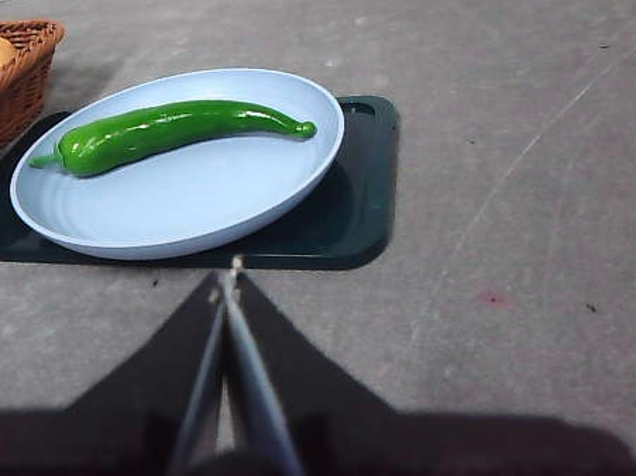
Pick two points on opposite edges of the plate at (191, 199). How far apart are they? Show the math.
Actual size ≈ 18.9 cm
Edges: (17, 214), (342, 116)
Size in the image = √((342 - 17)² + (214 - 116)²) = 339 px
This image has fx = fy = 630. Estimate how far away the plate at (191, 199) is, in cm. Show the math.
Depth = focal length · actual size / size in the image = 630 · 18.9 / 339 = 35.1 cm
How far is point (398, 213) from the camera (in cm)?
32.9
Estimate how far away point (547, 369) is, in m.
0.24
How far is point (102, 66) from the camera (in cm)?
57.9
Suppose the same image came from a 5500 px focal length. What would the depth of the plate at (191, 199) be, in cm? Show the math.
Depth = focal length · actual size / size in the image = 5500 · 18.9 / 339 = 306.6 cm
